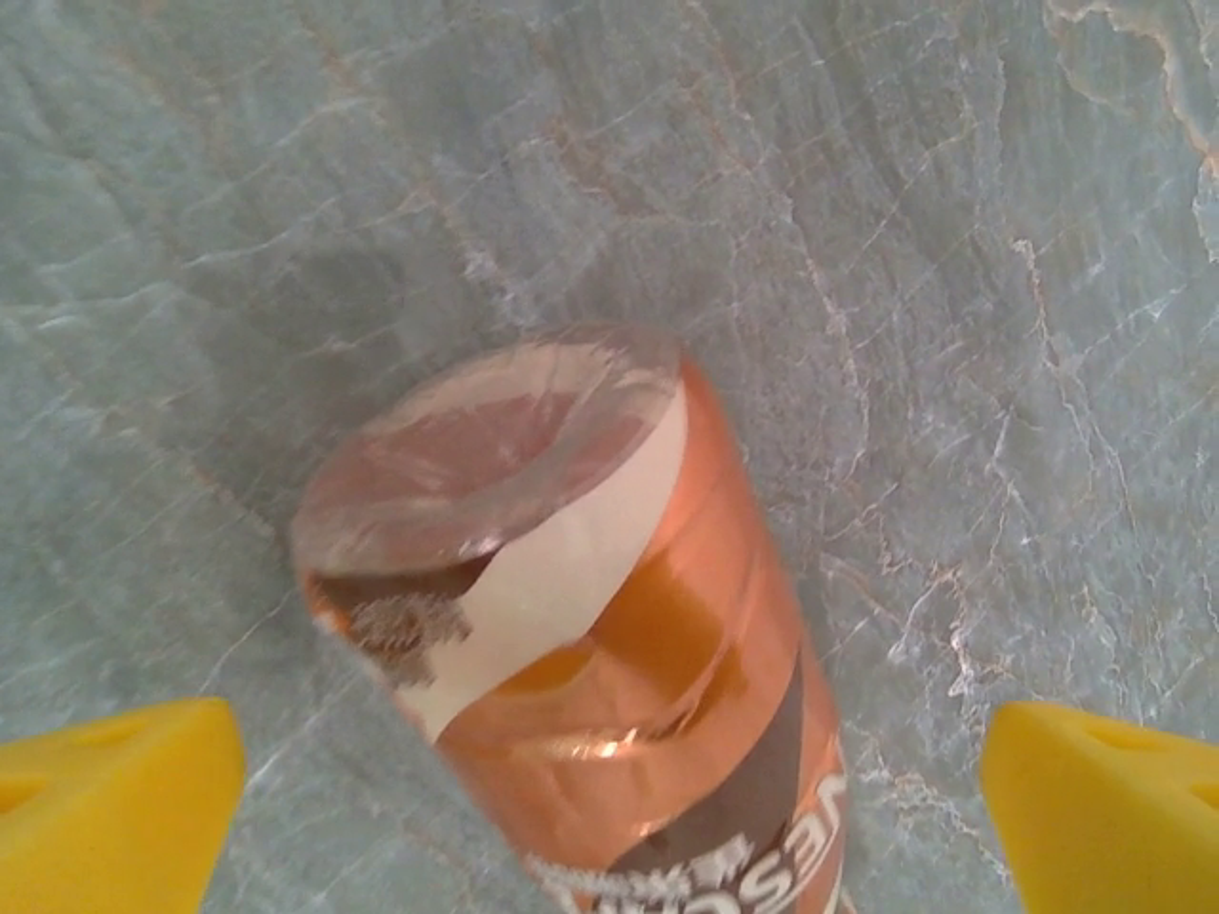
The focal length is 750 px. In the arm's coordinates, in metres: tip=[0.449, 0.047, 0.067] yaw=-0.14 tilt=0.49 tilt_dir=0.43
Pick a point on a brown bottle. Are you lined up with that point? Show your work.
Brown bottle: pixel (574, 631)
Spot straight below the gripper: (609, 736)
Gap right in the image: about -0.008 m
Gap up in the image: about 0.020 m
Image right, in the arm's axes = (cos(yaw), sin(yaw)) = (cos(-0.14), sin(-0.14)) = (0.990, -0.140)
Image up, in the arm's axes = (-sin(yaw), cos(yaw)) = (0.140, 0.990)
Move = gap right * image right + gap up * image up = -0.008 * (0.990, -0.140) + 0.020 * (0.140, 0.990) = (-0.005, 0.021) m
New position = tip + move = (0.449, 0.047) + (-0.005, 0.021) = (0.444, 0.068) m
Length of the move = sqrt((-0.005)^2 + 0.021^2) = 0.022 m
Lined up (within 0.02 m)? 0.022 >= 0.02, so no
